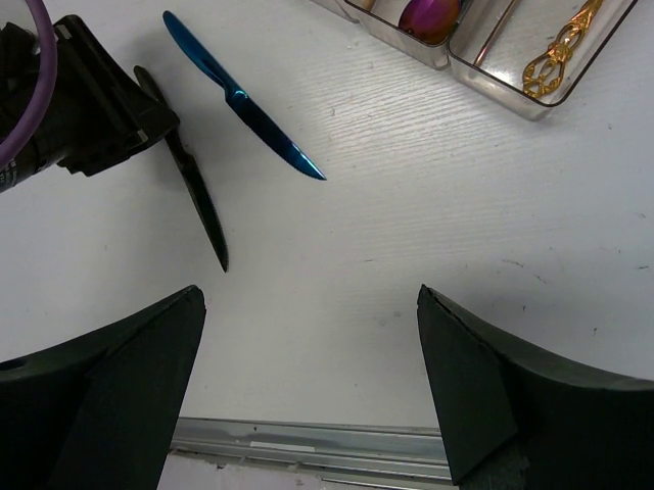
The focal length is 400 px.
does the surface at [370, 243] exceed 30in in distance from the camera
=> no
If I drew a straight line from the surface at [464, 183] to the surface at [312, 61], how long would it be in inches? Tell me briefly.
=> Straight line: 6.3in.
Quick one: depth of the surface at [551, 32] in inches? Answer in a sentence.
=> It's roughly 10.8in from the lens.
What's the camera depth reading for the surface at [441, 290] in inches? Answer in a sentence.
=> It's roughly 13.0in from the lens.
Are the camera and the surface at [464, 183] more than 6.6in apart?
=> yes
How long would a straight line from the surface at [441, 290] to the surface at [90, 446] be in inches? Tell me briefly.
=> Just about 11.3in.
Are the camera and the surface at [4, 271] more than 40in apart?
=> no
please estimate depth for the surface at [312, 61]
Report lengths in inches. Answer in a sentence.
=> I'd estimate 13.1in.
